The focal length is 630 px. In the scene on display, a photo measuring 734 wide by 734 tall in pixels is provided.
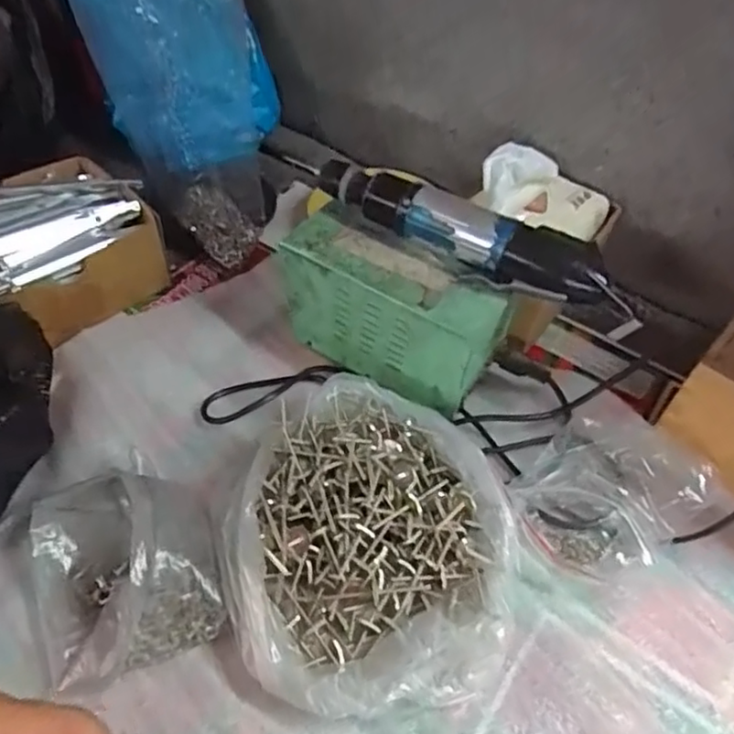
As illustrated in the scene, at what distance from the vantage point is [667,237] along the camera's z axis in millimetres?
534

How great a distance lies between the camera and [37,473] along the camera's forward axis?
0.407 m

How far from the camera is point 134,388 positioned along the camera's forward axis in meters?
0.459

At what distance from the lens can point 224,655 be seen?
1.153ft

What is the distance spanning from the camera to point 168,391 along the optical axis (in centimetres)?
46.2

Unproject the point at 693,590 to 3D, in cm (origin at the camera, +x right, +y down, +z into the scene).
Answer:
(20.4, 14.0, 39.6)

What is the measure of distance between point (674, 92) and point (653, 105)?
0.017 metres

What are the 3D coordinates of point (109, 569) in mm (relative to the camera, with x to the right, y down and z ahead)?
(-154, 122, 379)

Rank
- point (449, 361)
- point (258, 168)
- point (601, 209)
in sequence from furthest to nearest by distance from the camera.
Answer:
point (258, 168) > point (601, 209) > point (449, 361)

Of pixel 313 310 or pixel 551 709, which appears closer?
pixel 551 709

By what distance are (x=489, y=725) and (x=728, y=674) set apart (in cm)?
14.5

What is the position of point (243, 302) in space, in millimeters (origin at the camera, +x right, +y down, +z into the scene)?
(-104, -54, 532)

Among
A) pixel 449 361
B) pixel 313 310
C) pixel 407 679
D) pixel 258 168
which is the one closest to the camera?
pixel 407 679

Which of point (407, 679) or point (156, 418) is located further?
point (156, 418)

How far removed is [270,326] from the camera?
51.7 centimetres

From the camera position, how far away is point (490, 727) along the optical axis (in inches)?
13.44

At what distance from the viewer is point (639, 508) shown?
409mm

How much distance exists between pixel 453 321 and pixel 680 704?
9.93 inches

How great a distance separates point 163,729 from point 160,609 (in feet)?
0.193

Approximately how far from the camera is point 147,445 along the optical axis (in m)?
0.435

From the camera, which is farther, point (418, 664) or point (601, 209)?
point (601, 209)

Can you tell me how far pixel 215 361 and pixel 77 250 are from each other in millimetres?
126

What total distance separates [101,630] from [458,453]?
0.231 metres
